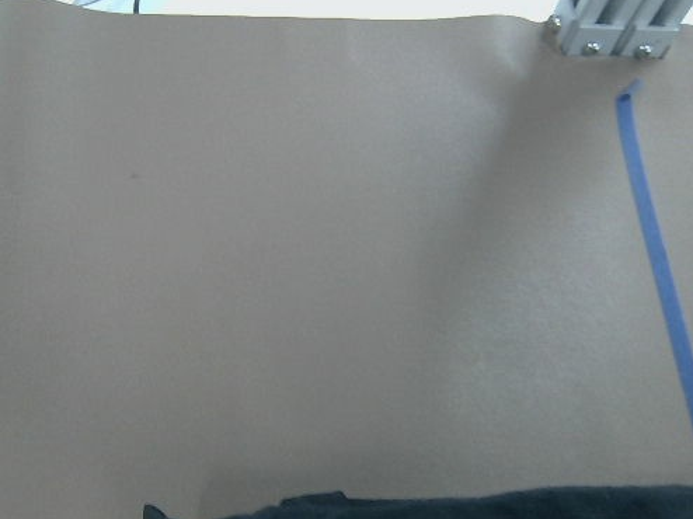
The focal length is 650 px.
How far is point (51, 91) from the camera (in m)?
0.369
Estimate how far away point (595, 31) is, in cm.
37.4
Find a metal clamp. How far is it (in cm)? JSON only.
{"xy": [633, 25], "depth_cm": 37.3}
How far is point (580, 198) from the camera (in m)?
0.358
